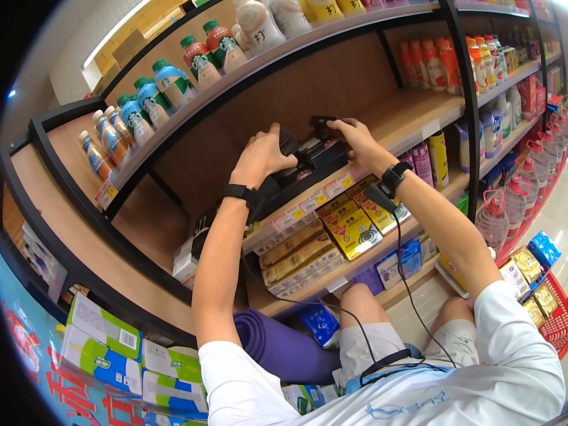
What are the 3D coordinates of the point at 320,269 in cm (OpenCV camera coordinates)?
(11.6, 18.6, 69.9)

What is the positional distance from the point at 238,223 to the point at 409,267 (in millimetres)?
755

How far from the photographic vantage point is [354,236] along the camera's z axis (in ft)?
2.326

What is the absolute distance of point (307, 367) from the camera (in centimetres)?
58.8

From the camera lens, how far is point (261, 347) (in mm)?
481

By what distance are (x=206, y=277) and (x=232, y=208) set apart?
12.1 cm

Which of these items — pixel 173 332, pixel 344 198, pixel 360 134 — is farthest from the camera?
pixel 344 198

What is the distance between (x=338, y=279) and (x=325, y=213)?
266 mm

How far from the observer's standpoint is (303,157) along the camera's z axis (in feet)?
1.802

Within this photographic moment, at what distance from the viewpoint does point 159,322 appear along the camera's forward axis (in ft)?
1.569

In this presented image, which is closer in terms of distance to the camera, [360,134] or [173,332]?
[360,134]

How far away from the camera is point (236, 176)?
0.389m

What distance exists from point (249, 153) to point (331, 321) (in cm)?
66.8

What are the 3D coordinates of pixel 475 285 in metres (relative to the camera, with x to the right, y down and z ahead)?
(0.270, 0.109, 0.212)

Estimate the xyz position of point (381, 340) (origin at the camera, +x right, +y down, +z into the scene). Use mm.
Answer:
(291, 409, 558)

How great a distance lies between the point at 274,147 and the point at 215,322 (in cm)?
33.2

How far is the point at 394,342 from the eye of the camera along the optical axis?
55.5 centimetres

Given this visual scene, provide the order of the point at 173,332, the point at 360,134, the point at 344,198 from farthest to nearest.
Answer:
the point at 344,198
the point at 173,332
the point at 360,134

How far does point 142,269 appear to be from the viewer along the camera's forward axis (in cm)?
53.7

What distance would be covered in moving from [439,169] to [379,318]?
0.577m

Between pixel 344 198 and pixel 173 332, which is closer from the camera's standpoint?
pixel 173 332

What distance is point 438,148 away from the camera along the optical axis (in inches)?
22.64
